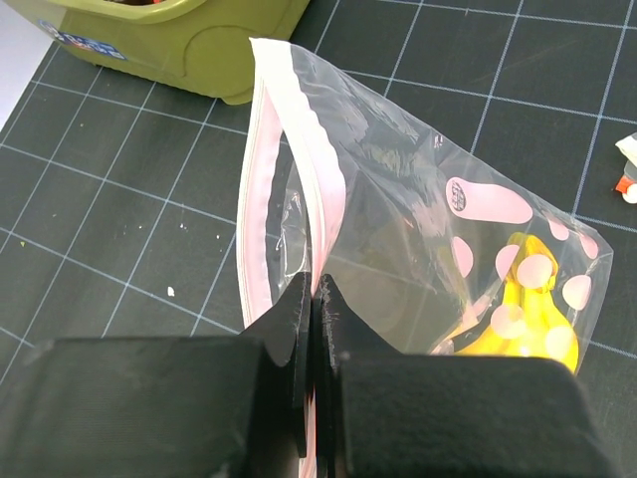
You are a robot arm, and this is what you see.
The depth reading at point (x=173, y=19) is 33.0cm.
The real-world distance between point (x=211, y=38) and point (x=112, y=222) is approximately 25.4cm.
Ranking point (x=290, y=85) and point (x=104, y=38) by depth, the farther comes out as point (x=104, y=38).
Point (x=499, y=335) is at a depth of 32.5cm.
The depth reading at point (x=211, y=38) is 36.4cm.
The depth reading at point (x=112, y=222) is 47.7cm.
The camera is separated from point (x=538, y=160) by 37.9cm.
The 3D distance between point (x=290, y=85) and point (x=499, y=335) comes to 27.9cm.
